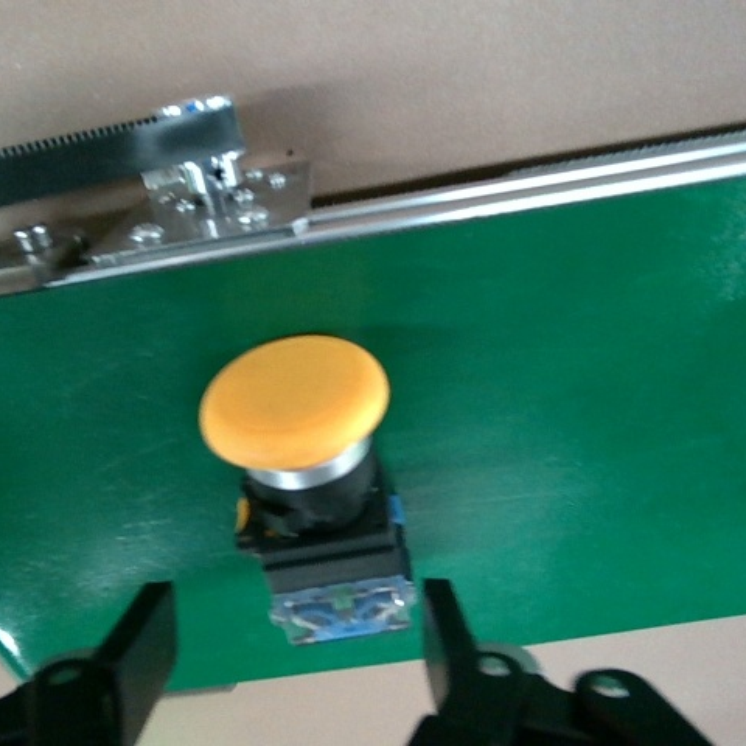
Getting the TCP in line with the dark green belt at (613, 390) takes 7.8cm right and 6.1cm up.
For the arm to point straight at the yellow-capped button at (297, 407), its up/down shift in the gripper's own frame is 6.0cm up.
